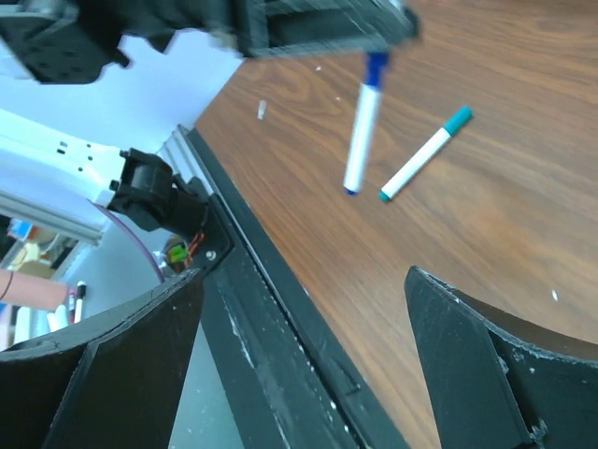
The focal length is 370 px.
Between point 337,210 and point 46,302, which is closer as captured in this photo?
point 337,210

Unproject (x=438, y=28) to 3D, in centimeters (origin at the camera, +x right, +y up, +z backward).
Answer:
(15.8, 24.2, -43.6)

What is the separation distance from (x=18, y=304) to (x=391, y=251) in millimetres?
771

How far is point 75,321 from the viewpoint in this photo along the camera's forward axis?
69.9 centimetres

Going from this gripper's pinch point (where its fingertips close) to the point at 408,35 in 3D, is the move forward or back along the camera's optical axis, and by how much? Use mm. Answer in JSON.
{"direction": "forward", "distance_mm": 41}

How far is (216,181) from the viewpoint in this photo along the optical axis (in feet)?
1.999

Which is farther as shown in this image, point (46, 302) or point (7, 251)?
point (7, 251)

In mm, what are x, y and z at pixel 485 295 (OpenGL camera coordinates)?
(146, -53, -298)

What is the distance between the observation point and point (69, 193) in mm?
741

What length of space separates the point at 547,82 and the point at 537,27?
0.233 ft

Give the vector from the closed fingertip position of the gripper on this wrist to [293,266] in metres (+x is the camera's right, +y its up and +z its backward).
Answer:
(-0.014, -0.024, -0.286)

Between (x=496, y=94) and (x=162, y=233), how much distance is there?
1.776 feet

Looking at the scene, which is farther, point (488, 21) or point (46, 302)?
point (46, 302)

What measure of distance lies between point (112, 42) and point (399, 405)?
35.3 centimetres

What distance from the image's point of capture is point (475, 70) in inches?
15.09

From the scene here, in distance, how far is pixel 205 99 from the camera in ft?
2.469

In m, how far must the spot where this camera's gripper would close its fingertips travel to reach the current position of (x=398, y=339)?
0.212

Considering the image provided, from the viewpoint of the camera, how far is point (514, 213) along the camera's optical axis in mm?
307

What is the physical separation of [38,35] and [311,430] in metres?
0.378

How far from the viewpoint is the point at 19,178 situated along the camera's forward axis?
0.671m

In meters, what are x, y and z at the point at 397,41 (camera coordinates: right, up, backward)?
(0.048, 0.100, -0.193)

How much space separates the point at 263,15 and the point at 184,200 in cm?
36.8

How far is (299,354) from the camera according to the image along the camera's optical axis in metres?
0.382

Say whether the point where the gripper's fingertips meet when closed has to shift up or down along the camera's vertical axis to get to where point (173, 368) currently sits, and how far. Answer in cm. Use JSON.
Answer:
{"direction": "down", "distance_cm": 2.5}

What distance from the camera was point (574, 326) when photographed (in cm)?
25.5

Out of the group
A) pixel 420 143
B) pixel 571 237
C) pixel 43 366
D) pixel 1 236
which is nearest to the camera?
pixel 43 366

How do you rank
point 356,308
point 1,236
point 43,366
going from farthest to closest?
1. point 1,236
2. point 356,308
3. point 43,366
